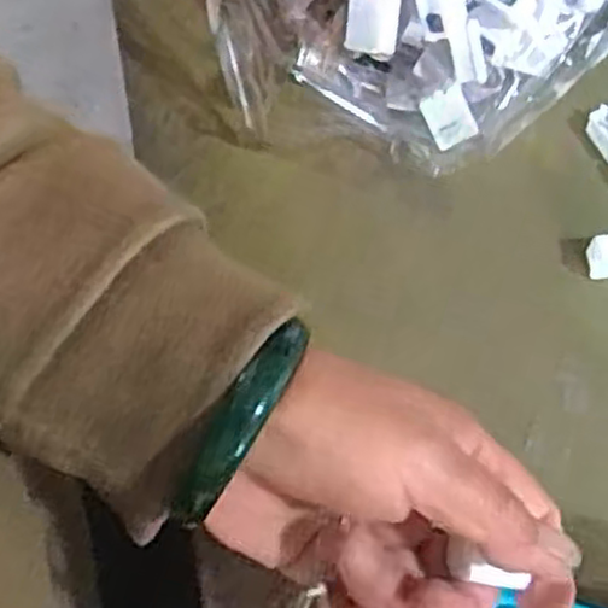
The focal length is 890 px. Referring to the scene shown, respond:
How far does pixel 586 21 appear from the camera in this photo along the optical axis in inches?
15.89

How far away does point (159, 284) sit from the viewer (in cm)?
27.4

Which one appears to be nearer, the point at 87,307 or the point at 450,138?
the point at 87,307

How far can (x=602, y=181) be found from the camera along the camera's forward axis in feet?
1.324

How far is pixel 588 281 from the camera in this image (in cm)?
38.7

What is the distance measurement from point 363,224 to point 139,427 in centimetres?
15.6

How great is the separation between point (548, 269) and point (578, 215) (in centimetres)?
3.1

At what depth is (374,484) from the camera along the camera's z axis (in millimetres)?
264

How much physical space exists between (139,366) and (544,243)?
7.90 inches

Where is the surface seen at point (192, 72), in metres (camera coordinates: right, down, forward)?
(-0.054, -0.112, 0.424)

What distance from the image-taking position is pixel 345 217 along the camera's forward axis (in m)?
0.395

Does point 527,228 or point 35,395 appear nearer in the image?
point 35,395

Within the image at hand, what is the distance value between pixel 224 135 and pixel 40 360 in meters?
0.163

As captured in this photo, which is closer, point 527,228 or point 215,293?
point 215,293

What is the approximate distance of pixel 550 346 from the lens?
377 millimetres

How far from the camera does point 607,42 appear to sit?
42.5 cm

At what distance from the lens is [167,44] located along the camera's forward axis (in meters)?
0.430

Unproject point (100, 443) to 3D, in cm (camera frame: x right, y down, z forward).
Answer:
(-6.0, 4.0, 28.3)

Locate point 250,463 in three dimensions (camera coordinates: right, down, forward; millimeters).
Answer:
(-15, 45, 268)

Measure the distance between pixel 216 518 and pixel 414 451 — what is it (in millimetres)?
65

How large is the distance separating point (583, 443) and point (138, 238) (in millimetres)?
200
